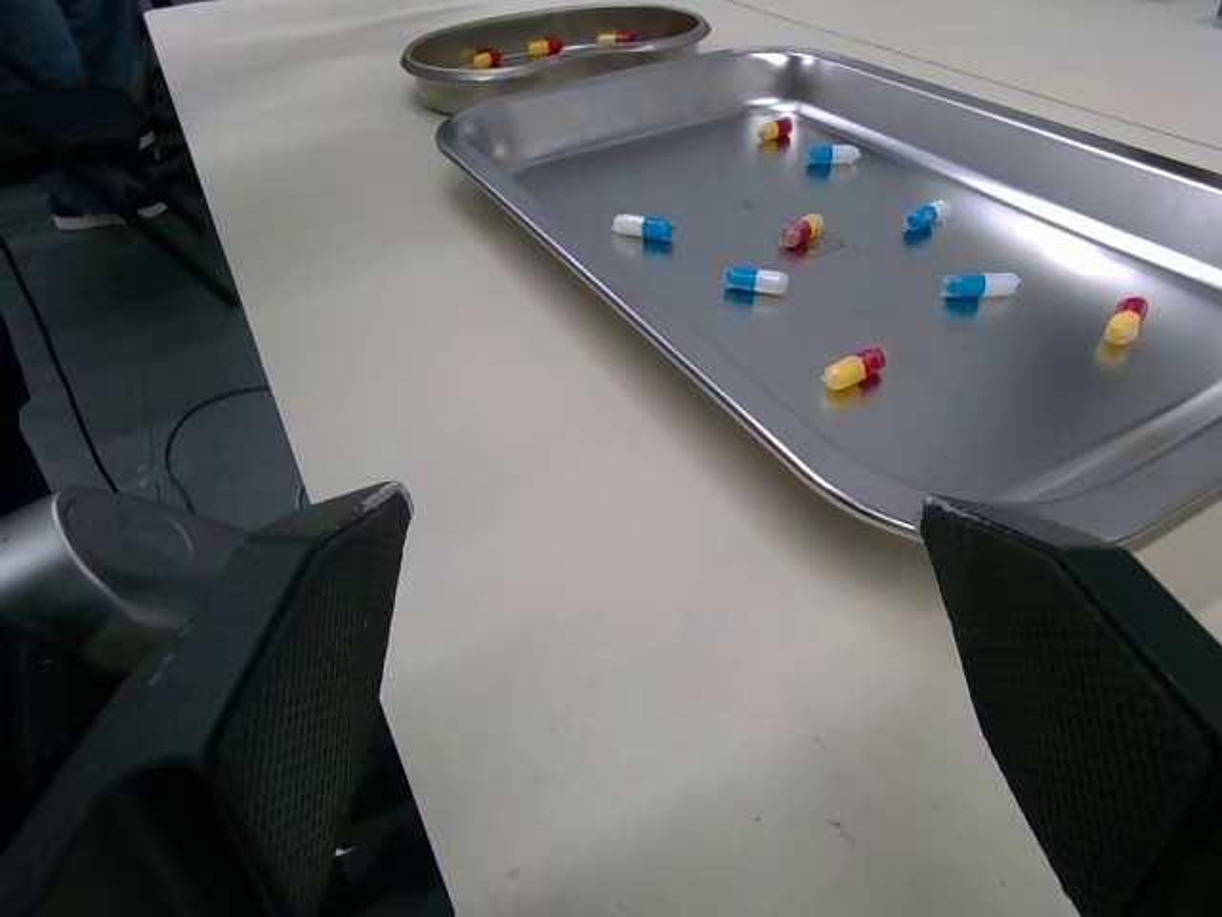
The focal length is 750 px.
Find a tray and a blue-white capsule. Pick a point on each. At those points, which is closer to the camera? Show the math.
Tray: pixel (447, 85), depth ≈ 39.1 cm
Blue-white capsule: pixel (961, 285), depth ≈ 24.5 cm
Compare the depths: 24.5 < 39.1
Answer: blue-white capsule
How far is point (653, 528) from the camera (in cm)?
18.4
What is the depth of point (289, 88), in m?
0.454
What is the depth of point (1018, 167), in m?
0.300
